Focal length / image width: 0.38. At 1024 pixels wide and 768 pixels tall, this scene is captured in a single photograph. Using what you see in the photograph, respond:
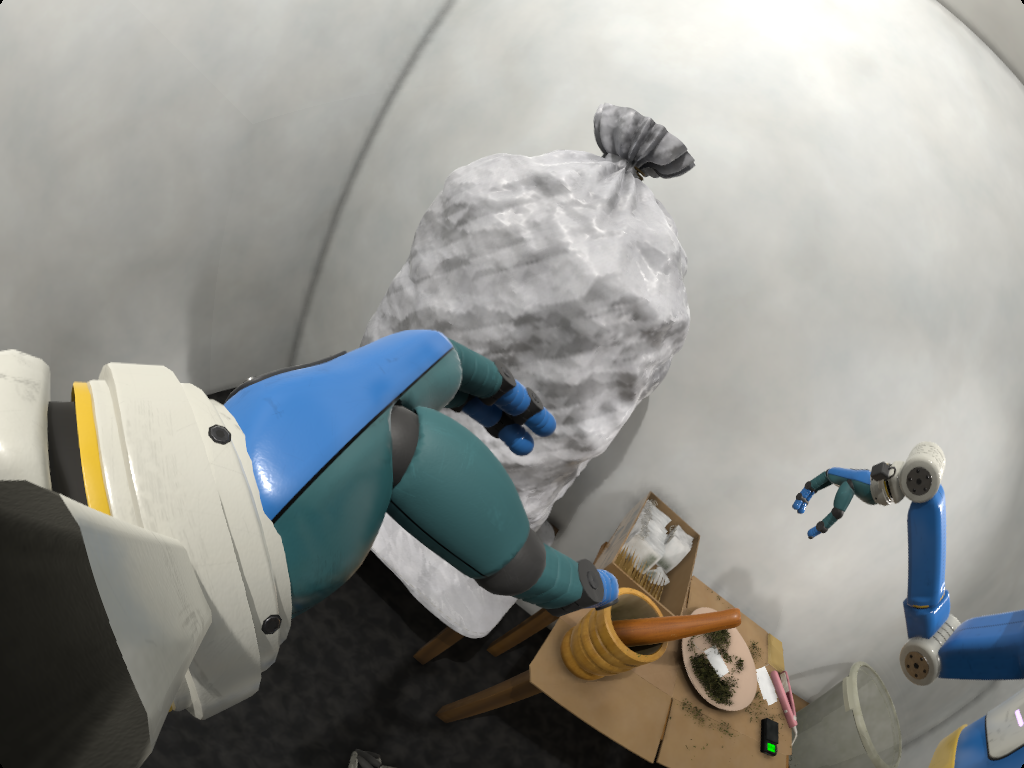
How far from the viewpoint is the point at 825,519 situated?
433 millimetres

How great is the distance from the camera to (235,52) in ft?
1.680

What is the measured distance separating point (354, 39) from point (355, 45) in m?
0.021

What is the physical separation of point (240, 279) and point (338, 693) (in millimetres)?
1280

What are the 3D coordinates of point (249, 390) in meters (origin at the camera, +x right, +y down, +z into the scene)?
(-0.052, 0.001, 0.064)

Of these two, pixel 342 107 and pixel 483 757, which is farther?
pixel 342 107

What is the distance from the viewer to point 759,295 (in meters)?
0.711

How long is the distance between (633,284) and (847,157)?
707mm

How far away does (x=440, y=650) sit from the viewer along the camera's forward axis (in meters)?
0.809

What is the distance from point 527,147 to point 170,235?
1023 mm

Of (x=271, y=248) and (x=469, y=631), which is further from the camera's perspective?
(x=271, y=248)

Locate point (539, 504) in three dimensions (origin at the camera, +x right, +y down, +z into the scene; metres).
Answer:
(0.052, 0.226, 0.696)

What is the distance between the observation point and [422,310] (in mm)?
624

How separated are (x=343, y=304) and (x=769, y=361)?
1.324m

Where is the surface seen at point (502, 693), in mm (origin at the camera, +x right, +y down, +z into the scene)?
(-19, 615, 591)

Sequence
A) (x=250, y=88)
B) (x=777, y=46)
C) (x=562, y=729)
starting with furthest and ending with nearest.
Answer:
1. (x=562, y=729)
2. (x=250, y=88)
3. (x=777, y=46)

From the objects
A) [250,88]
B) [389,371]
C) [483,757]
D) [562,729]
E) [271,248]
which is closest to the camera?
[389,371]

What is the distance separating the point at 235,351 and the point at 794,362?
68.96 inches

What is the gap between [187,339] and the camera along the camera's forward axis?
96.4 cm

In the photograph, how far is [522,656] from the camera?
1046 millimetres

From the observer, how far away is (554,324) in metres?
0.539

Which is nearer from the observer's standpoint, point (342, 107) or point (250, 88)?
point (250, 88)

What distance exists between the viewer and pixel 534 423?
0.639ft
